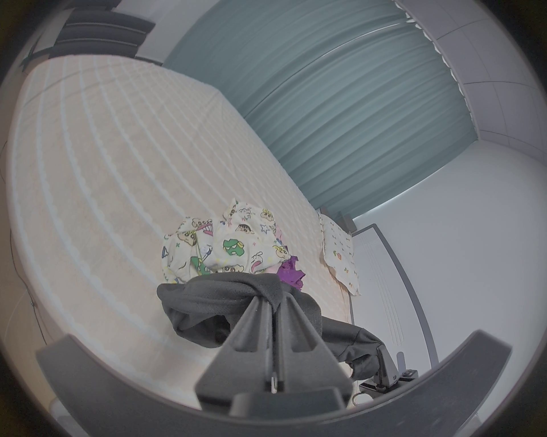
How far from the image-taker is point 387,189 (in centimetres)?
143.1

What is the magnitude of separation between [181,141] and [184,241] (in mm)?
375

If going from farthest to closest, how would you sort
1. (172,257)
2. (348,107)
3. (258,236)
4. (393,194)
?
1. (393,194)
2. (348,107)
3. (258,236)
4. (172,257)

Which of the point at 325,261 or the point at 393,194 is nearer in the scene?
the point at 325,261

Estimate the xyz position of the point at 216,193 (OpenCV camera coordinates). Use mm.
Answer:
(-176, -78, 445)

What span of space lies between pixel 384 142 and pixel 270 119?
121.8 cm

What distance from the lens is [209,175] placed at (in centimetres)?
45.3

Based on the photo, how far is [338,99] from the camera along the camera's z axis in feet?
3.69

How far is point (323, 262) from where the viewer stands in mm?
878

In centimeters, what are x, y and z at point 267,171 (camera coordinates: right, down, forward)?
(-3.6, -29.7, 90.5)

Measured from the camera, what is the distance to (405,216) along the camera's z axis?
111.7 cm

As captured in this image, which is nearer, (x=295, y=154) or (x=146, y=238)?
(x=146, y=238)

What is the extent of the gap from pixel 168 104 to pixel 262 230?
64.2 cm

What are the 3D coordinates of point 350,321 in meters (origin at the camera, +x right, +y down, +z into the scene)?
(0.497, 0.657, 0.759)

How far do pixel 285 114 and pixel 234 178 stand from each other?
3.942 feet

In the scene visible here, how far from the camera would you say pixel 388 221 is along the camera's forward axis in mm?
1246

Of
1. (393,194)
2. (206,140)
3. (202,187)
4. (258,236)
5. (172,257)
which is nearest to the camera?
(172,257)

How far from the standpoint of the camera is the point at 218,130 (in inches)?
26.04

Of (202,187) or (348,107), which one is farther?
(348,107)

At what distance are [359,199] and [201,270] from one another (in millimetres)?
1796

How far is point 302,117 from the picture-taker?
4.249ft

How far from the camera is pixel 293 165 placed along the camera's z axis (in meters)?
1.56

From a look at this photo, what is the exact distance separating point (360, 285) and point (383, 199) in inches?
44.28
